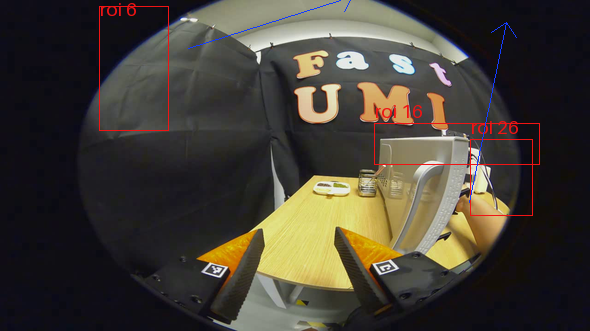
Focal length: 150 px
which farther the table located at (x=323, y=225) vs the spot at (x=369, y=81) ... the spot at (x=369, y=81)
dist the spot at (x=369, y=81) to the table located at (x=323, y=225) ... 0.98 meters
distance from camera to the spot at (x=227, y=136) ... 0.68 meters
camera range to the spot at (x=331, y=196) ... 0.60 meters
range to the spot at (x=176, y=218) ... 0.44 meters
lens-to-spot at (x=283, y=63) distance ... 0.89 meters
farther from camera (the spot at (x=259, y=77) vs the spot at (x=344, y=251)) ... the spot at (x=259, y=77)
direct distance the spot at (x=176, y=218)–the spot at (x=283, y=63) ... 1.32 meters
